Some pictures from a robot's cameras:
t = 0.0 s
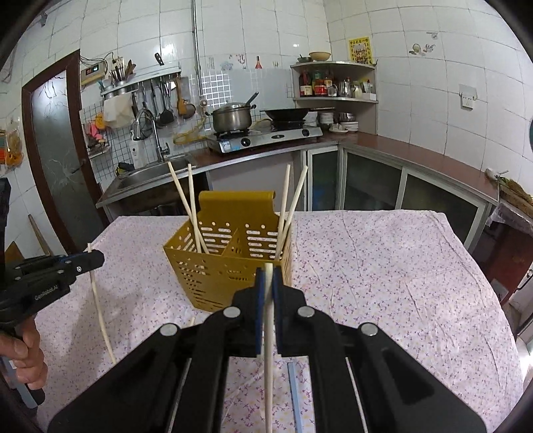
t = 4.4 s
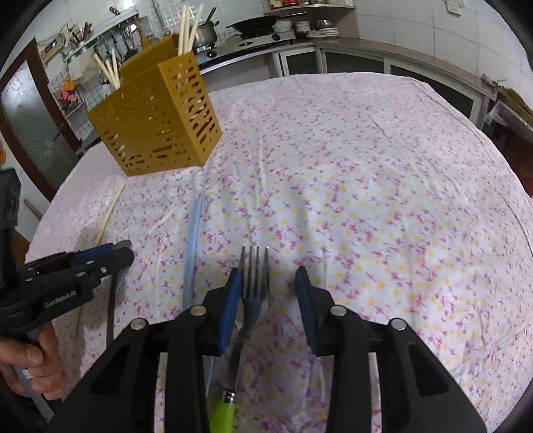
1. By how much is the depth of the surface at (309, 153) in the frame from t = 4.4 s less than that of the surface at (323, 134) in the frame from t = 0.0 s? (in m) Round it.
1.3 m
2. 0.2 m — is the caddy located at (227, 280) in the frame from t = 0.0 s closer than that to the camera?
nope
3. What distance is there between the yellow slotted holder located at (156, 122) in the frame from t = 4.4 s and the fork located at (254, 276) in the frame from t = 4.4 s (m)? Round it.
0.2 m
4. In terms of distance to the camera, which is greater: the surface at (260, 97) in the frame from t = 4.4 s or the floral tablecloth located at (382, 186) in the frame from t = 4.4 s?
the surface at (260, 97) in the frame from t = 4.4 s
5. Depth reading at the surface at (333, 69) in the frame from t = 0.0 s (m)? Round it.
1.4 m
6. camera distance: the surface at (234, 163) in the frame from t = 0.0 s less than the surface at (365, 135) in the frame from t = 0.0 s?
yep
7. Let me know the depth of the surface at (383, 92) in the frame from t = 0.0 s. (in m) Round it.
1.3 m
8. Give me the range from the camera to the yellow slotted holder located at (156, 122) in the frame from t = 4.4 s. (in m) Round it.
0.2 m
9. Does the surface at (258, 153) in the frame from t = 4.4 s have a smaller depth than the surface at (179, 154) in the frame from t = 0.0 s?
yep
